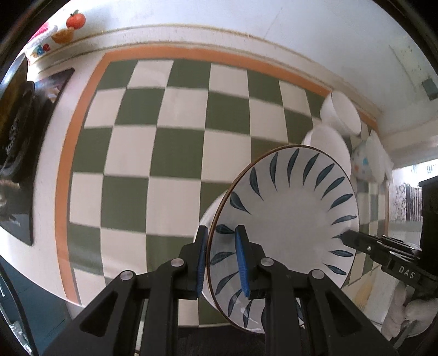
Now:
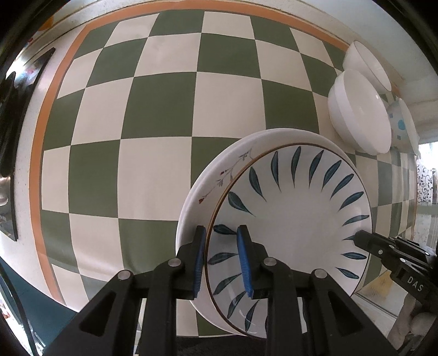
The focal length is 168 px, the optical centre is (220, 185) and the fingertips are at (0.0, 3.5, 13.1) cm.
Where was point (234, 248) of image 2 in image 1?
[232, 247]
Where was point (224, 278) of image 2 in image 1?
[223, 277]
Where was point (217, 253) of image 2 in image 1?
[217, 253]
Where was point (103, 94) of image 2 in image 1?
[131, 136]
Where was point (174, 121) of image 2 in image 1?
[188, 167]
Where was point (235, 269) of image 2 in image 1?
[233, 268]
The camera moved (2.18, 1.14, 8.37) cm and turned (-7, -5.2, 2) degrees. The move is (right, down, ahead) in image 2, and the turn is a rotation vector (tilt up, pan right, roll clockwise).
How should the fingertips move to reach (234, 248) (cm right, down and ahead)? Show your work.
Same point in image 1: (232, 247)
Lens distortion: too large to triangulate
Depth by eye ≈ 12.7 cm
Right of the camera ≈ 1.1 cm
Down from the camera ≈ 5.0 cm
Offset = (right, down, depth) − fingertips = (1.1, 5.0, 12.7) − (0.0, 3.5, 13.1) = (1.1, 1.5, -0.4) cm
Between the fingers? maybe
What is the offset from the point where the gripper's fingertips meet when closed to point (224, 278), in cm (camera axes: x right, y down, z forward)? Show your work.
Same point in image 1: (223, 277)
Lens distortion: too large to triangulate
Depth by eye ≈ 11.9 cm
Right of the camera ≈ 0.3 cm
Down from the camera ≈ 7.3 cm
Offset = (right, down, depth) − fingertips = (0.3, 7.3, 11.9) − (0.0, 3.5, 13.1) = (0.3, 3.8, -1.2) cm
Between the fingers? no
